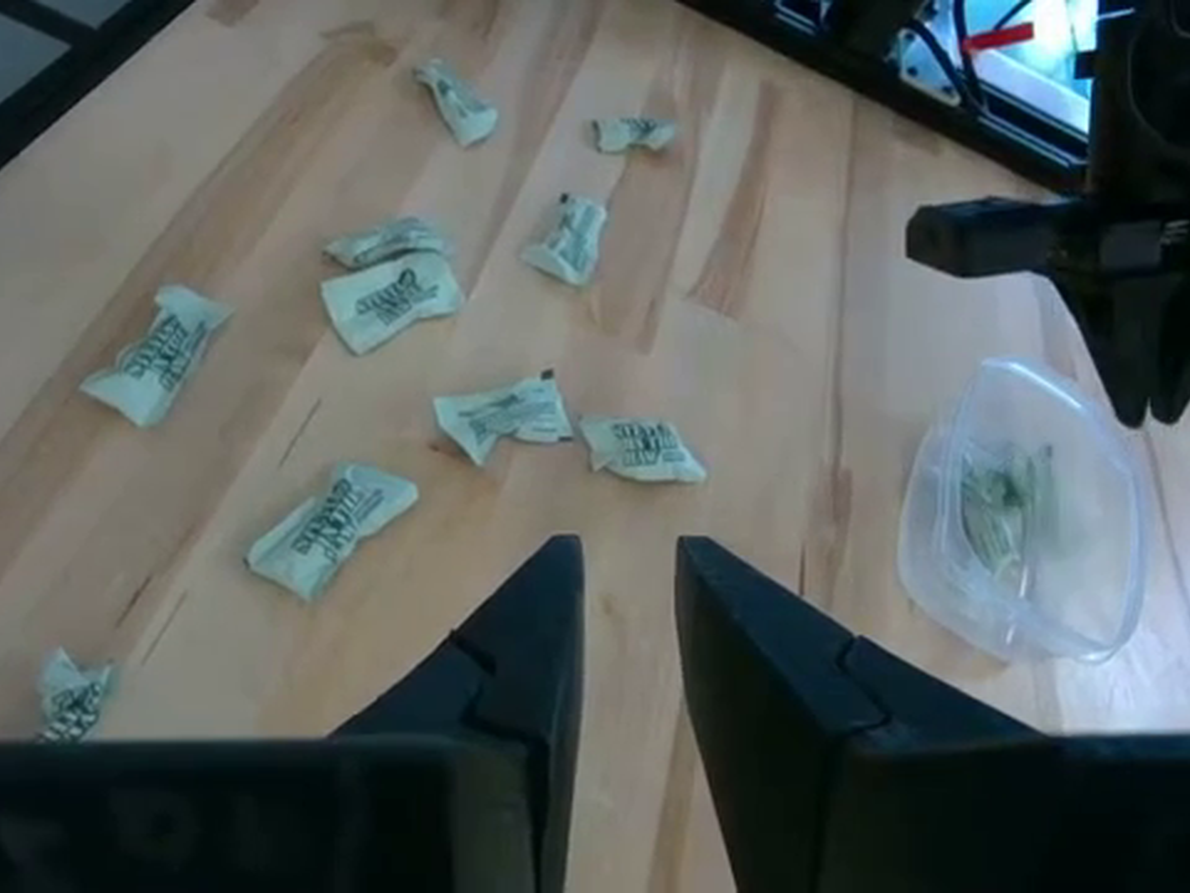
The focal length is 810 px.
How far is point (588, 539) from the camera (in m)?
0.314
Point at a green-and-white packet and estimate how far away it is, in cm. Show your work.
Position in the image: (296, 556)
Endpoints: (273, 581), (386, 474)
Size in pixels = √((386 − 273)² + (581 − 474)²) = 156 px
Physical size ≈ 5.4 cm
Depth = focal length × physical size ÷ size in pixels = 810 × 5.4 ÷ 156 = 28.0 cm
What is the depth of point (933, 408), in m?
0.425
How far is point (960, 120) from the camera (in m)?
0.578
